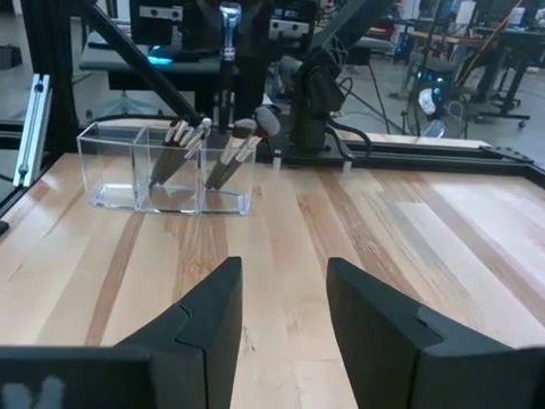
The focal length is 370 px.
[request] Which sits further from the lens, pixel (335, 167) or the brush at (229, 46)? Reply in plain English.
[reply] In this photo, of the brush at (229, 46) and pixel (335, 167), the more distant one is pixel (335, 167).
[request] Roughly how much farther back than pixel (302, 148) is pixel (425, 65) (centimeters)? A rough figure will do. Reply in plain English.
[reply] Behind pixel (302, 148), at a greater camera distance, sits pixel (425, 65), by 314 centimeters.
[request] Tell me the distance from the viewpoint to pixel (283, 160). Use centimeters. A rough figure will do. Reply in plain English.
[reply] The picture puts pixel (283, 160) at a depth of 54 centimeters.
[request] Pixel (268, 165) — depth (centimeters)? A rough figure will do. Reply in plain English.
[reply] Pixel (268, 165) appears at a camera distance of 54 centimeters.
